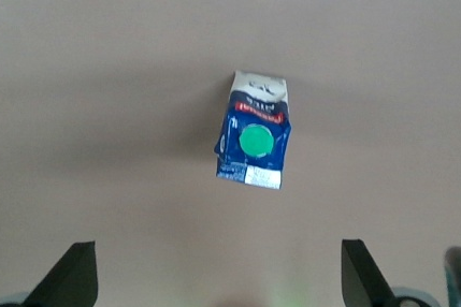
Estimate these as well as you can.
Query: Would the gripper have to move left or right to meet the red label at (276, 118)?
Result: Right
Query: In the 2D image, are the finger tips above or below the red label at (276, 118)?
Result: Below
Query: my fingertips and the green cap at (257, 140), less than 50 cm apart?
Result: Yes
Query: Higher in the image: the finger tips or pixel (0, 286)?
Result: The finger tips
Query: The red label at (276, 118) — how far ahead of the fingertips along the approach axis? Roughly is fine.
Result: 31 cm
